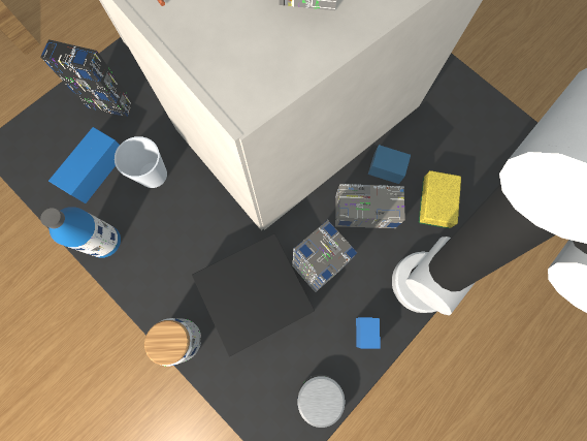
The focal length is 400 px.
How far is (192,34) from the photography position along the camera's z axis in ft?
1.481

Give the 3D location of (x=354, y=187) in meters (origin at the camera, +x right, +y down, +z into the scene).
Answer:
(0.118, -0.064, 0.767)

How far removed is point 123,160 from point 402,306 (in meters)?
0.616

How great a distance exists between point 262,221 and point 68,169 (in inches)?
15.40

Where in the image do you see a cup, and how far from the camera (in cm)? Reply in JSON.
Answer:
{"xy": [140, 161], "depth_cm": 83.1}

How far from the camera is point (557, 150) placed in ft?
0.802

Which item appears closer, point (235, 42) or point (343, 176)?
point (235, 42)

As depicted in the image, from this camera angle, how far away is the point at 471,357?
1.658 meters

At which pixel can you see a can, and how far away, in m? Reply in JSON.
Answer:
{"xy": [321, 401], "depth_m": 0.706}

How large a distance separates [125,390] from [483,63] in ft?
7.405

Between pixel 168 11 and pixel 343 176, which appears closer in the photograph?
pixel 168 11

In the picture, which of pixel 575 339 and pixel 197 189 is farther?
pixel 575 339

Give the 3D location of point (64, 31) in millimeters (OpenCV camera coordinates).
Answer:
(-1143, -943, 2032)

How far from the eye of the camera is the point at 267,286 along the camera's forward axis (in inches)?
28.63

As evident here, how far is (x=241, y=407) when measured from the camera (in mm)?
735

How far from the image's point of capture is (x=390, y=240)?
2.680 ft

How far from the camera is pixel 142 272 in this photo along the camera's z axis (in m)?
0.795

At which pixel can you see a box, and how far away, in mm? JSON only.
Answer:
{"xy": [87, 165], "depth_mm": 788}

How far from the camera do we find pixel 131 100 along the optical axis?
2.883 feet

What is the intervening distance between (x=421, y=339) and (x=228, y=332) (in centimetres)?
121.1
